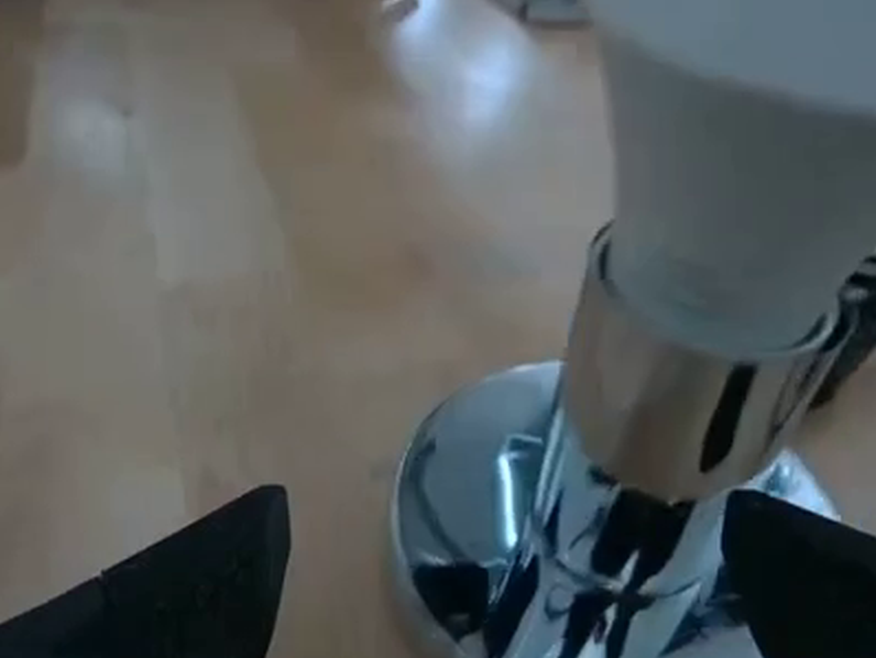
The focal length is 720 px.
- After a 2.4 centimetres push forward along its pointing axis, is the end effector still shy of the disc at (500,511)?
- Yep.
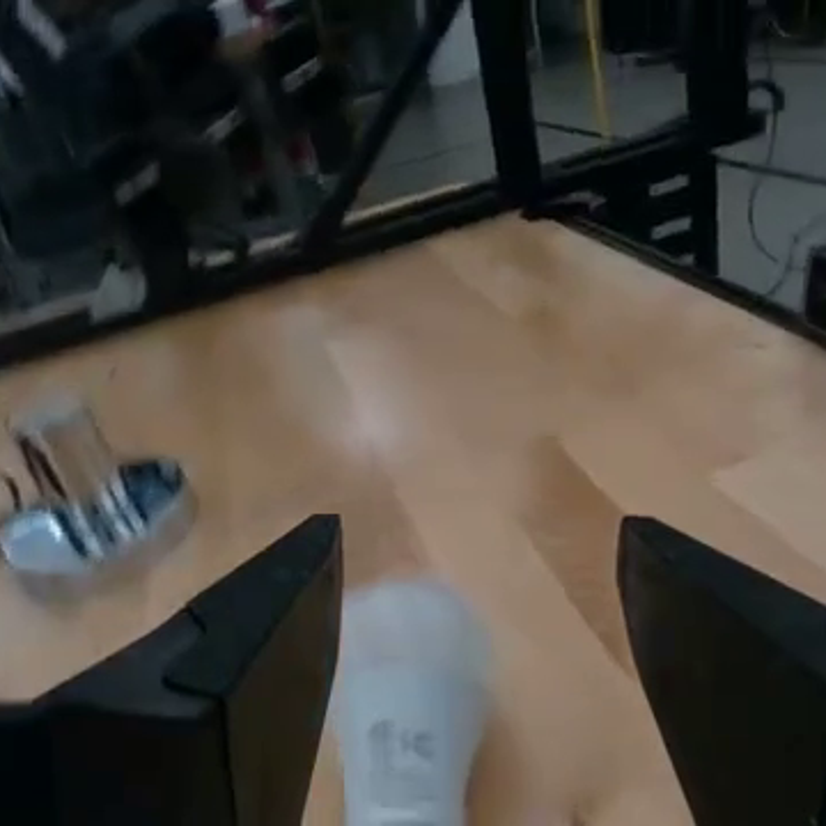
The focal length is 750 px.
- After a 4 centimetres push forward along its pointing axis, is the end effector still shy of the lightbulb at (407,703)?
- Yep.
